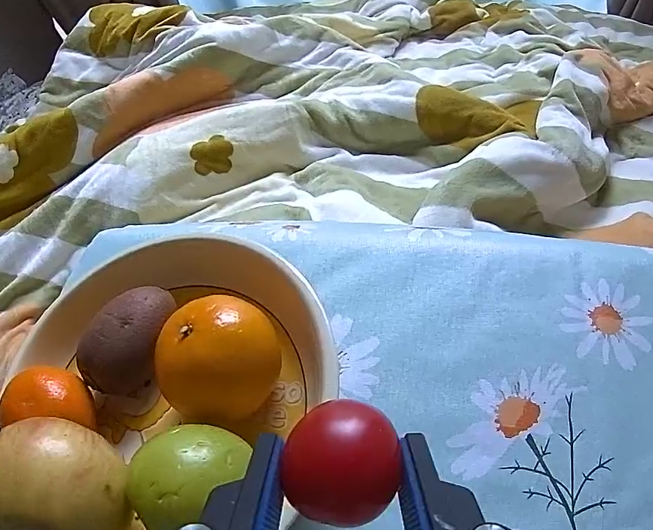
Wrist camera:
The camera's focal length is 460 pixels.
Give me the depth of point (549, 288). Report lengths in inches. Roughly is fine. Looks like 9 inches.
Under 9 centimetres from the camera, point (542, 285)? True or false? false
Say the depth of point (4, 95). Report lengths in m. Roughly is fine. It's 1.03 metres away.
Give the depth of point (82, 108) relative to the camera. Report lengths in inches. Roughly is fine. Point (82, 108) sits about 28 inches away.
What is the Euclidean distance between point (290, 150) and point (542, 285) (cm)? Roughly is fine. About 47 centimetres, straight-line.
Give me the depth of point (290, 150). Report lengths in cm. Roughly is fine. I'd say 64 centimetres.
